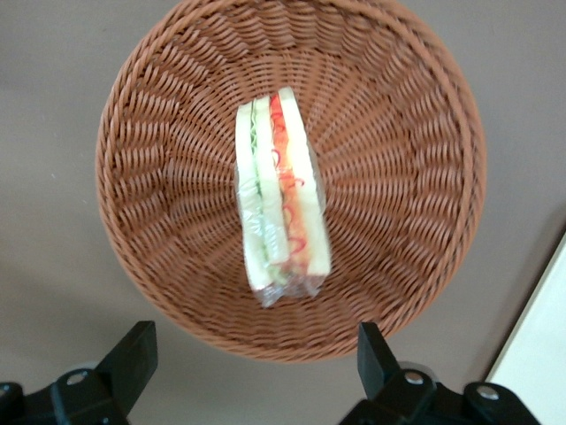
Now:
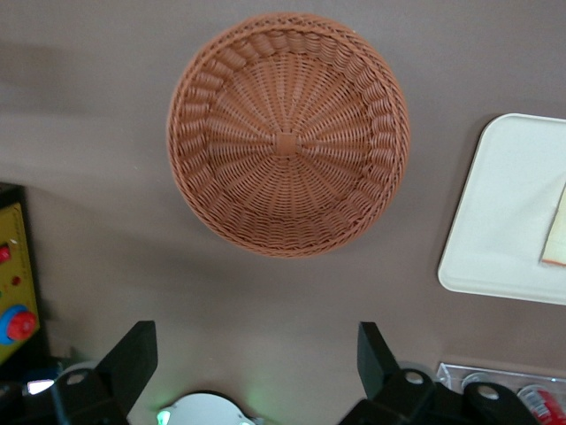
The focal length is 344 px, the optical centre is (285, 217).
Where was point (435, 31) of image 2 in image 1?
[531, 63]
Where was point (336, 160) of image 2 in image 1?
[355, 222]
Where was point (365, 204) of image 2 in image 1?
[390, 297]
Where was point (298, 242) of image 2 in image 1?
[275, 336]
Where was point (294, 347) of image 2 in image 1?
out of view
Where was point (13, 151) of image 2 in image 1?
out of view
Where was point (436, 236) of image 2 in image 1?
[477, 357]
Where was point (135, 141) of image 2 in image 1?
[60, 136]
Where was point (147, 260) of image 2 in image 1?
[43, 316]
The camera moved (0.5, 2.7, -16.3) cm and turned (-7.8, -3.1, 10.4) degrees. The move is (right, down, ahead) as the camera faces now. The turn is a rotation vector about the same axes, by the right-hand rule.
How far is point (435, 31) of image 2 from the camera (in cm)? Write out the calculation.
In image 1: (531, 63)
Lens distortion: small
Corrected for the turn = (531, 63) rotated by (7.8, 3.1, -10.4) degrees = (542, -56)
Disparity in x = 542 - 435 = 107 px
Pixels from centre = 542 - 285 = 257 px
Depth = (focal length * move right - pixels from centre * move ahead) / disparity = (344 * 0.5 - 257 * (-16.3)) / 107 = (172 - (-4189.1)) / 107 = 4361.1 / 107 = 40.8 cm
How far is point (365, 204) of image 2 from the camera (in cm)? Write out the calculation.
In image 1: (390, 297)
Lens distortion: small
Corrected for the turn = (390, 297) rotated by (7.8, 3.1, -10.4) degrees = (417, 228)
Disparity in x = 417 - 365 = 52 px
Pixels from centre = 417 - 285 = 132 px
Depth = (focal length * move right - pixels from centre * move ahead) / disparity = (344 * 0.5 - 132 * (-16.3)) / 52 = (172 - (-2151.6)) / 52 = 2323.6 / 52 = 44.7 cm
